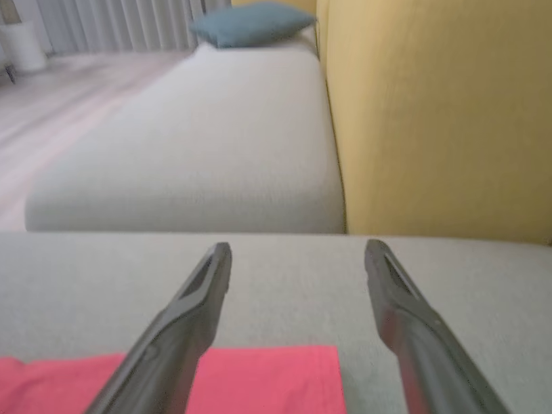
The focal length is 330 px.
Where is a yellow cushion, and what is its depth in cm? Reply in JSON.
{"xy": [486, 47], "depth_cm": 33.8}
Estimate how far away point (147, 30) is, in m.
3.227
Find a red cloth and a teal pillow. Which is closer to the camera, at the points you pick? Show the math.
Red cloth: at (267, 394), depth ≈ 21.4 cm
Teal pillow: at (242, 26), depth ≈ 140.8 cm
Comparison: 21.4 < 140.8
Closer: red cloth
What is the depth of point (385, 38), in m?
0.377
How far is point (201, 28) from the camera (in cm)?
149.5
